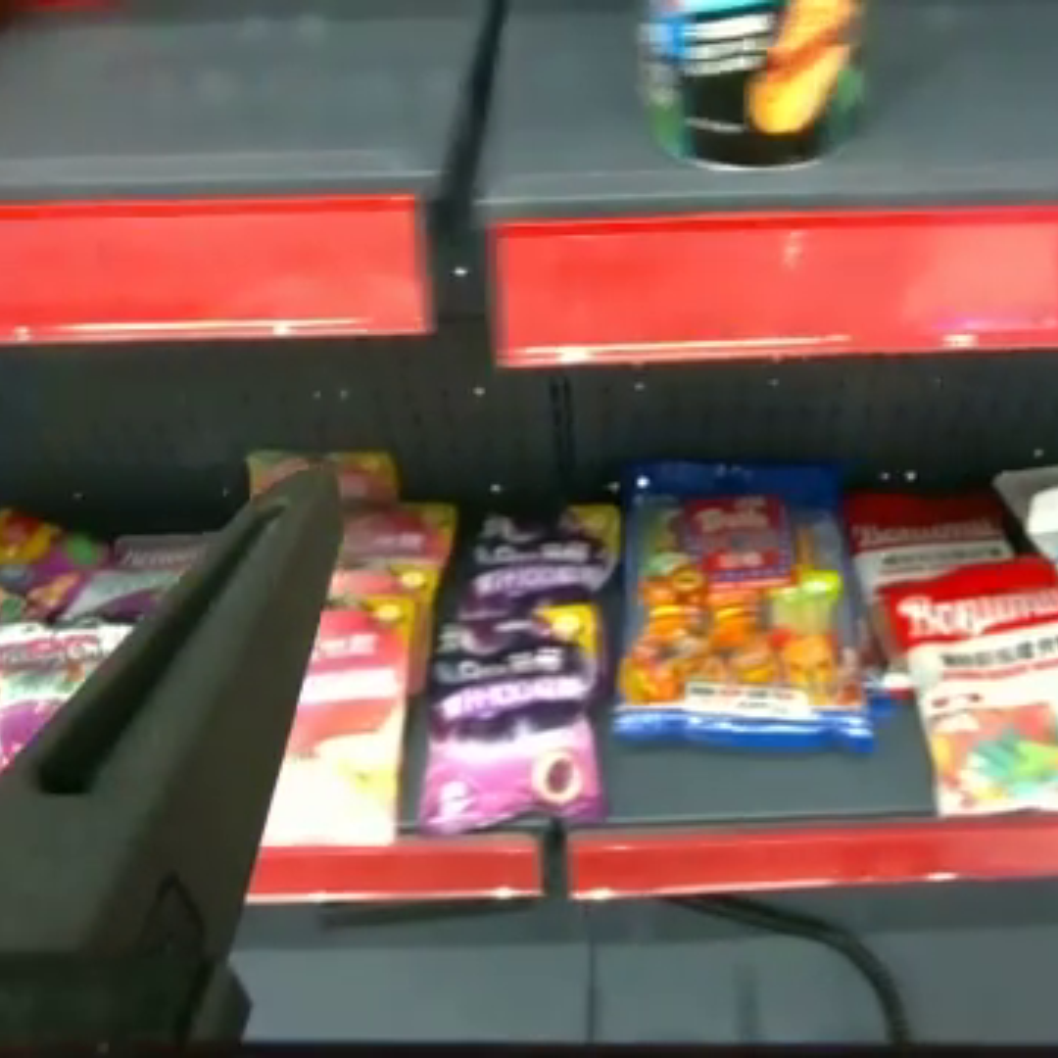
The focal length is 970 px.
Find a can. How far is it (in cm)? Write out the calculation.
Location: (750, 60)
Edge pixels: (645, 83), (862, 83)
Span in pixels = 862 - 645 = 217 px
Real span ~ 6.1 cm
Depth = focal length * real span / span in pixels = 970 * 6.1 / 217 = 27.3 cm
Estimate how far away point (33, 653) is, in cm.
63.2
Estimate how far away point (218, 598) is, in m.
0.100
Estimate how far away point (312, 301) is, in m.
0.285
